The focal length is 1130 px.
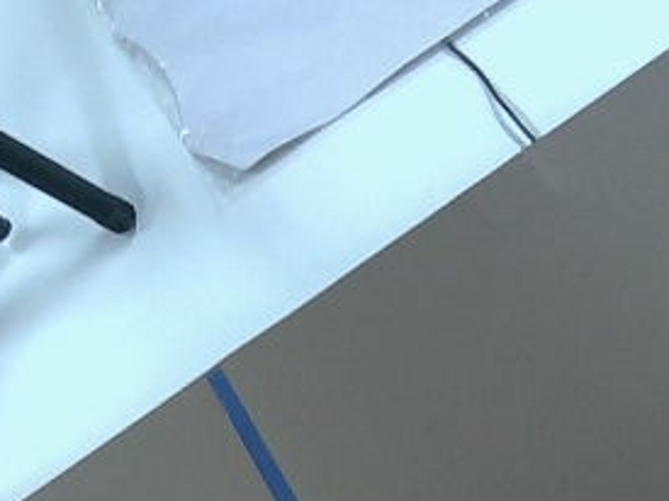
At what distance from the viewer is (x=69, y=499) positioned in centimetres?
60.9

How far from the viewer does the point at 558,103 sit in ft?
2.555

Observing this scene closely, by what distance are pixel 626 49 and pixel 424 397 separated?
13.31 inches

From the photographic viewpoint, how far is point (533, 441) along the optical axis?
0.538m

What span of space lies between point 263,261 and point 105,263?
0.416 feet

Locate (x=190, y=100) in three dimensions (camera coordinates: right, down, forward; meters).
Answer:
(-0.110, -0.114, 0.893)

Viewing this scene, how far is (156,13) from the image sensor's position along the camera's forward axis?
37.84 inches

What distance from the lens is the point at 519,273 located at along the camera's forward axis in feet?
1.942

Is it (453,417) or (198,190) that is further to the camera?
(198,190)

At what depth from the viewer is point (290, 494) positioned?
567 millimetres

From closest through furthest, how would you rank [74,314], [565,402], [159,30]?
[565,402] → [74,314] → [159,30]

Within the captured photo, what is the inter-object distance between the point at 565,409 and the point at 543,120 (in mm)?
287

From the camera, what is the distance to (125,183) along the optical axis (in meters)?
0.874

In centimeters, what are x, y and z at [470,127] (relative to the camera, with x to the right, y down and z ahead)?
(9.4, -8.4, 79.3)

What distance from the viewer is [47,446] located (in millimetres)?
764

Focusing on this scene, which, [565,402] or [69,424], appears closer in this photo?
[565,402]

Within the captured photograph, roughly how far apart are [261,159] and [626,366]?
0.375m

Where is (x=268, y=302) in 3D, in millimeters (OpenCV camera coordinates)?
(-44, 36, 768)

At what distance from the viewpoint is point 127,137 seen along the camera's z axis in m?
0.899

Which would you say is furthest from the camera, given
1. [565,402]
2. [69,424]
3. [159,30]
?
[159,30]

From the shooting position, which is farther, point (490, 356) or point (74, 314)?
point (74, 314)

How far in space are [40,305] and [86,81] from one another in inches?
8.33

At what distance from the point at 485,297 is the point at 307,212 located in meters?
0.236
